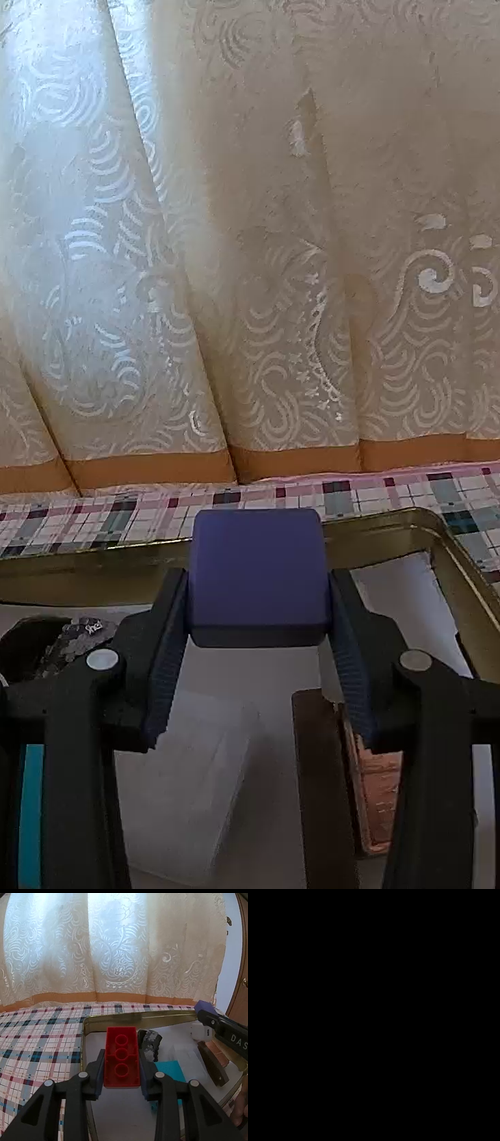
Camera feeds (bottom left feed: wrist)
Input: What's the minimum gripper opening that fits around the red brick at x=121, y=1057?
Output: about 3.1 centimetres
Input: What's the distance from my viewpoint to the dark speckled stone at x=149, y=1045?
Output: about 16.7 centimetres
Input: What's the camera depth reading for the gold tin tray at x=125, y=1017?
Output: about 21.3 centimetres
